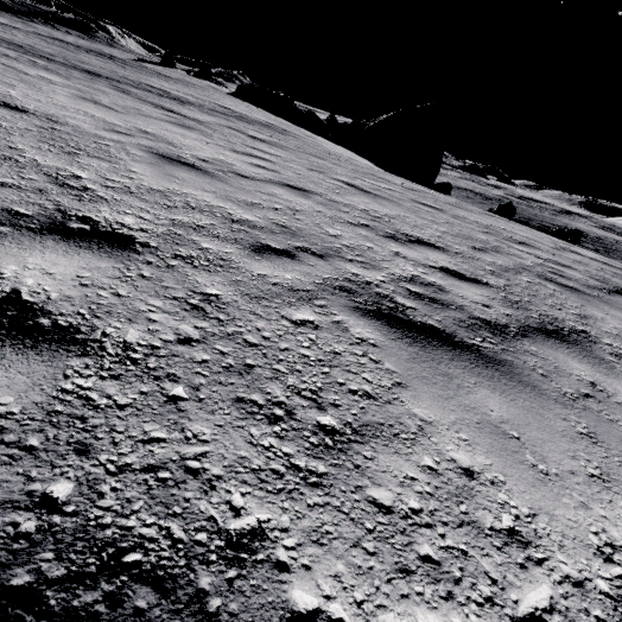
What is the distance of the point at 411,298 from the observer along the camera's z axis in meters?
3.27

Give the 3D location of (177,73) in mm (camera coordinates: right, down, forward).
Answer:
(-11321, -20217, 31248)

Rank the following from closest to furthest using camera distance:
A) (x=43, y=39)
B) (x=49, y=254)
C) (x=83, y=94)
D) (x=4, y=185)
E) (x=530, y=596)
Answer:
1. (x=530, y=596)
2. (x=49, y=254)
3. (x=4, y=185)
4. (x=83, y=94)
5. (x=43, y=39)

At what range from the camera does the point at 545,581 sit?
1.32m

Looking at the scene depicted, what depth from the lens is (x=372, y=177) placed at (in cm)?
1077

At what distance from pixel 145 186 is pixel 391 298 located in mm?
2605

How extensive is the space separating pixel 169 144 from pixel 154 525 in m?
6.22

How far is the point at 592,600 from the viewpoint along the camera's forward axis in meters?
1.31

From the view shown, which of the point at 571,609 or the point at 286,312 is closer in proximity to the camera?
the point at 571,609

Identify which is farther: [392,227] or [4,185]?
[392,227]

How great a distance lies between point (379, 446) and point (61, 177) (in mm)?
3349

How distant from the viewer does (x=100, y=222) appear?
2638 mm

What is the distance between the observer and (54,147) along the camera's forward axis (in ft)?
12.7

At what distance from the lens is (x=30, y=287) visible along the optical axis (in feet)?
5.83

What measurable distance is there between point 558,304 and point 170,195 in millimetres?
4543

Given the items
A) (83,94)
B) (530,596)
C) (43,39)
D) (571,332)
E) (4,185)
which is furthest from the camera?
(43,39)

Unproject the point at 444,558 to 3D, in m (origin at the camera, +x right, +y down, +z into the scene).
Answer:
(0.43, 0.80, 1.27)

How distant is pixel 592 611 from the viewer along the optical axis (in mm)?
1276

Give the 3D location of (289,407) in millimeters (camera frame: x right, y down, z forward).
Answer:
(-95, 409, 1640)

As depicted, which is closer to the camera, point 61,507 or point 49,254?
point 61,507

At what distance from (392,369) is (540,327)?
228 centimetres

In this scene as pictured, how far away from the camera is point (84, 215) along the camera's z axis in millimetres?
2659

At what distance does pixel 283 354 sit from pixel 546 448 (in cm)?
143
